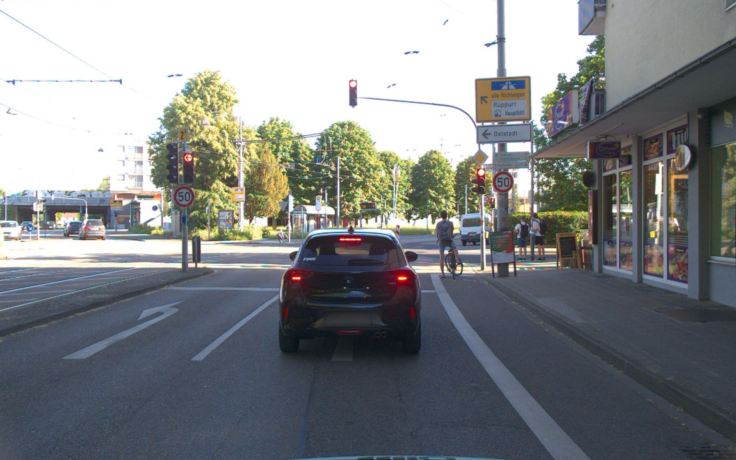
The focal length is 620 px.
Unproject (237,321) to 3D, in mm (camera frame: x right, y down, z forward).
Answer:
(-2113, 1398, 9580)

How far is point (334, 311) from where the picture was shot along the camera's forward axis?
6866mm

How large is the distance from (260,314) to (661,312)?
6.28 meters

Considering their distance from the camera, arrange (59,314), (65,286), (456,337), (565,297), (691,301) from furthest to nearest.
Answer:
(65,286)
(565,297)
(691,301)
(59,314)
(456,337)

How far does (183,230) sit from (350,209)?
2203cm

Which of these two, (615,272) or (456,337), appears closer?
(456,337)

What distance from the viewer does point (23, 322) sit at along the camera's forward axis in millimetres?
8632

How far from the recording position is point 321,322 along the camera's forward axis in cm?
682

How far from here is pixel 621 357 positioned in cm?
689

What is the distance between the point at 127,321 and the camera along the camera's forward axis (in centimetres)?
956

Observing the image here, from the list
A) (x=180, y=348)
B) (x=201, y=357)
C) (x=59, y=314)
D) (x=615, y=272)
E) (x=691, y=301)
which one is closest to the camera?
(x=201, y=357)

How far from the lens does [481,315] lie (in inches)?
414

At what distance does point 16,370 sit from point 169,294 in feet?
22.4

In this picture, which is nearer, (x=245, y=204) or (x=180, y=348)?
(x=180, y=348)

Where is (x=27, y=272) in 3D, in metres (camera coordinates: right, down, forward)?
(-10.79, 1.36, 19.26)

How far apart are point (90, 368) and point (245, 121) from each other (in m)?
60.3

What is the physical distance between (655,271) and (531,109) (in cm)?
608

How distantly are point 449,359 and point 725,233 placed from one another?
6409 millimetres

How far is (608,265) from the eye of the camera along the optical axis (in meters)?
16.4

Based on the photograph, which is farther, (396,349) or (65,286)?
(65,286)

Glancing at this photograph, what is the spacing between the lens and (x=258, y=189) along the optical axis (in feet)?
209

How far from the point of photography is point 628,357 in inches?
265

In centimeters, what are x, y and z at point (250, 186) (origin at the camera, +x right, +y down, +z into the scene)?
(-1306, -406, 6566)
